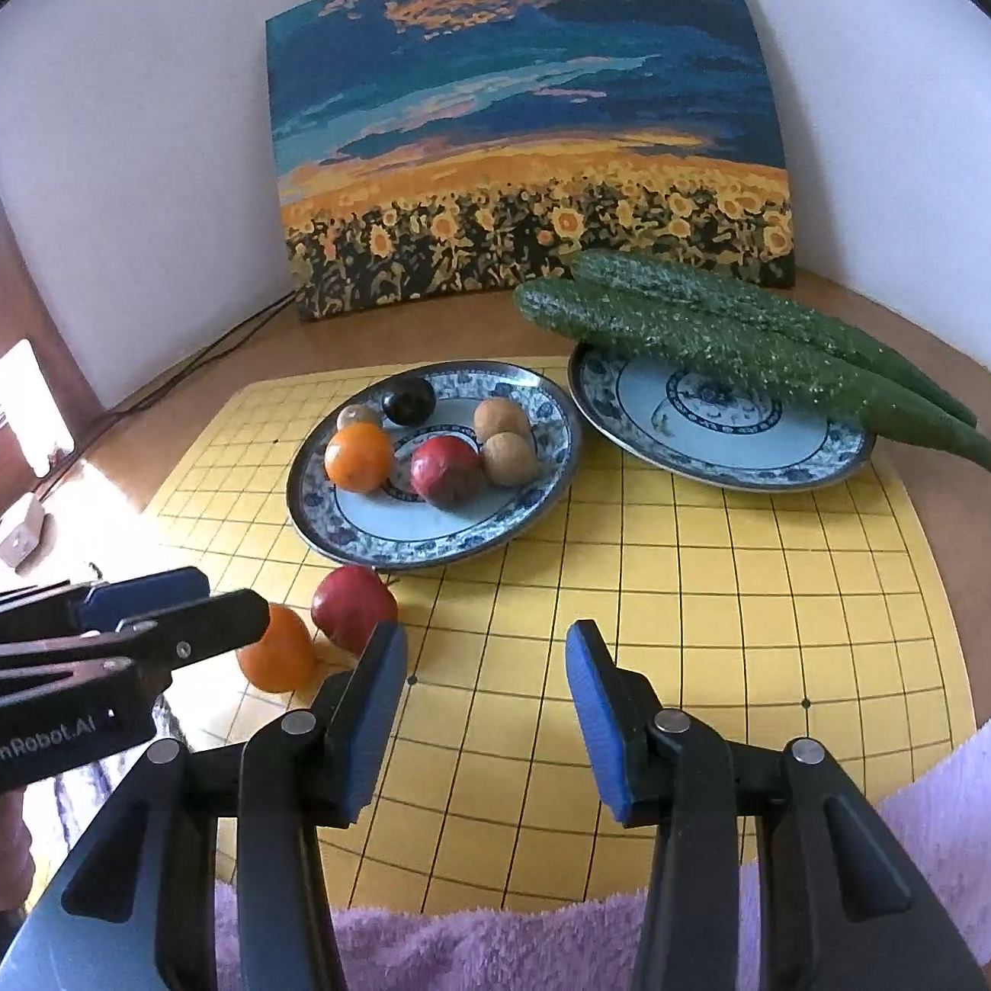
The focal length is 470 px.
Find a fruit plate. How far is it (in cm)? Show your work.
Location: (388, 527)
Edges: (290, 513), (578, 417)
Apparent span = sqrt((578 - 290)^2 + (513 - 417)^2) = 304 px
Physical span ≈ 14.6 cm
Distance = focal length * physical span / apparent span = 470 * 14.6 / 304 = 22.6 cm
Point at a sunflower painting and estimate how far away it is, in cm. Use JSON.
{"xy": [456, 145], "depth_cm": 32.6}
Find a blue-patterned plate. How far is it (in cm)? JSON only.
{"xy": [688, 424], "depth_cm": 22.1}
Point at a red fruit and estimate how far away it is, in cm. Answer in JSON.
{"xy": [350, 604], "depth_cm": 15.7}
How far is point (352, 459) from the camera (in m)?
0.21
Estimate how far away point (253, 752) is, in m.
0.07
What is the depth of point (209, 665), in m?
0.18
